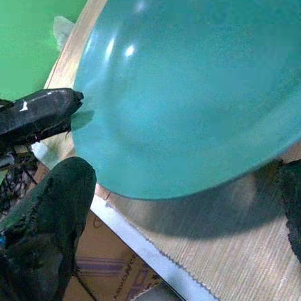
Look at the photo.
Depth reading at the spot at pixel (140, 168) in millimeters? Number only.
167
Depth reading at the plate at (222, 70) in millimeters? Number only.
151
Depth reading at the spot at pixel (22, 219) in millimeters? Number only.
66
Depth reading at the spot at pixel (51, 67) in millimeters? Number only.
420
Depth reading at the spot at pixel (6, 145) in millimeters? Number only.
230
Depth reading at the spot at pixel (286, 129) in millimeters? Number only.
90
